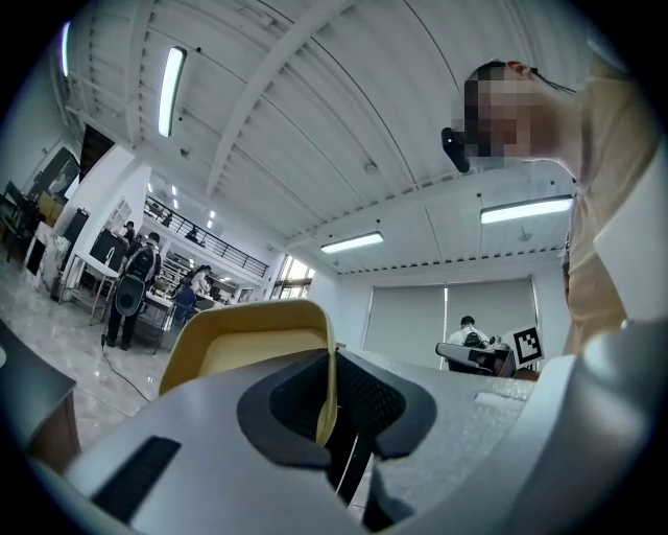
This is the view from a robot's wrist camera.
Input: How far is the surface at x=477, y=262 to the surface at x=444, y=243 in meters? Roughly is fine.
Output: Around 0.9 m.
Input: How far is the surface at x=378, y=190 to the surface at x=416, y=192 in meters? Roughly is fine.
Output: Around 0.5 m.
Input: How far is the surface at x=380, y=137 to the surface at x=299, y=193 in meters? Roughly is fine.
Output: Around 1.4 m.
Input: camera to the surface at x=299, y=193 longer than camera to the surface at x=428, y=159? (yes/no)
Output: yes
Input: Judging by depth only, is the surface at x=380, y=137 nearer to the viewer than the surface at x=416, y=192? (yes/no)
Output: yes
